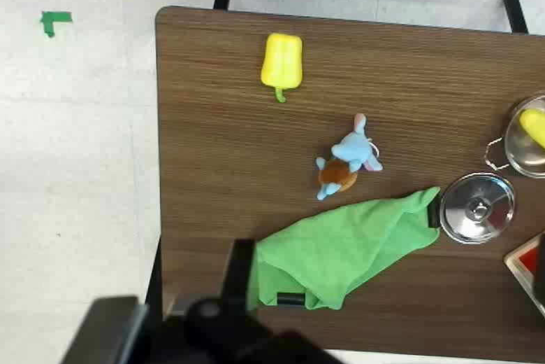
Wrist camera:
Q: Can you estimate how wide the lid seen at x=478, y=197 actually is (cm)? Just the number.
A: 9.6
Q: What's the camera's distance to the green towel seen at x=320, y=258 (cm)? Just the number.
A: 66.8
